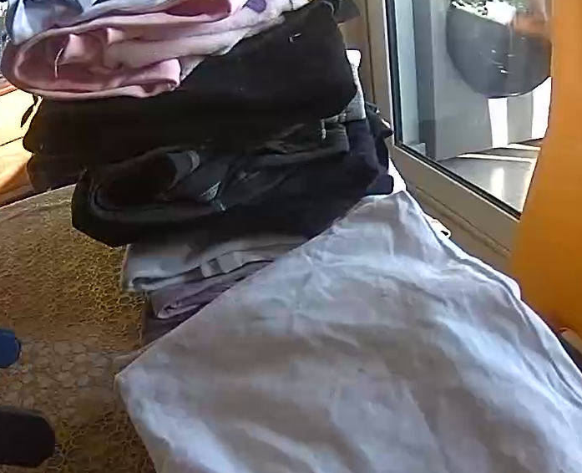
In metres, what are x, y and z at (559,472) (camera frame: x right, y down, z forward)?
(0.123, 0.106, 0.251)

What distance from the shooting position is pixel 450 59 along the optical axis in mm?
1870

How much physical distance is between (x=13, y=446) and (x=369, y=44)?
1.691m

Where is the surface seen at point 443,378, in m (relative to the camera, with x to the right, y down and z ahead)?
(0.077, 0.070, 0.301)

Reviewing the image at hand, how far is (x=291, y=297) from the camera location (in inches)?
14.72

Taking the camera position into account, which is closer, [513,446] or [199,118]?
[513,446]

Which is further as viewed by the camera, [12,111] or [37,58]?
[12,111]

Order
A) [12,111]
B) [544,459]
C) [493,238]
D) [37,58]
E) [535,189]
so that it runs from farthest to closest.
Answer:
[12,111] → [493,238] → [535,189] → [37,58] → [544,459]

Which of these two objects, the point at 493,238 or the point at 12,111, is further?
the point at 12,111

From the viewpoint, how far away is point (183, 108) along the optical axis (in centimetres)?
45.8

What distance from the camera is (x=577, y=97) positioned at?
74.6cm

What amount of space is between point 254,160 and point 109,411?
0.744 feet

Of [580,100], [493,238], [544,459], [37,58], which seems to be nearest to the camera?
[544,459]

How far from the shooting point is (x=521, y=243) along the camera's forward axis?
902 mm

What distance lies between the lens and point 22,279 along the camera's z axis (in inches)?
25.84

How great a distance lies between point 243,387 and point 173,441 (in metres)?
0.050

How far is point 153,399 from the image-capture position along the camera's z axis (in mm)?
360

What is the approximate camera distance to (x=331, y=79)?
45.2 cm

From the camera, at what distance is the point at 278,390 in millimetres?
331

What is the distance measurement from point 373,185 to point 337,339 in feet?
0.677

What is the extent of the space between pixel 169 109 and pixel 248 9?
10.1cm

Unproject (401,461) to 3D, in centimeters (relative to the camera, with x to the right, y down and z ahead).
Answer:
(5.2, 10.6, 27.8)

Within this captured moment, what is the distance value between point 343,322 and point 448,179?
1343 mm
